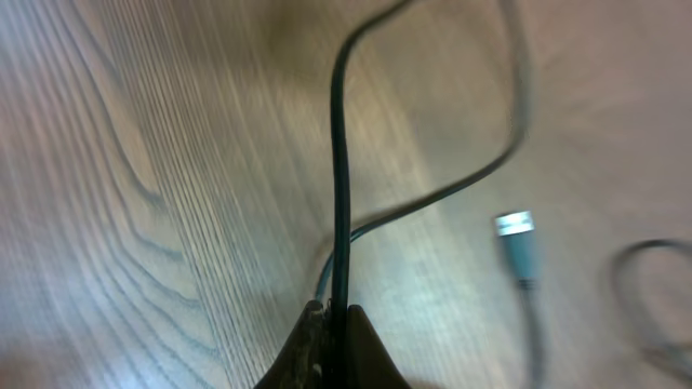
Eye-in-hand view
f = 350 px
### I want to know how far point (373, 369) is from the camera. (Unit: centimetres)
approx. 6.1 cm

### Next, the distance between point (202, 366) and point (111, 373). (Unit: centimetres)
approx. 5.2 cm

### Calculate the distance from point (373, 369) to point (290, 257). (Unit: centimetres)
approx. 16.0 cm

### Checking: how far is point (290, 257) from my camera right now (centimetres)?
approx. 21.6 cm

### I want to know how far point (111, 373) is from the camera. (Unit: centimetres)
approx. 20.2 cm

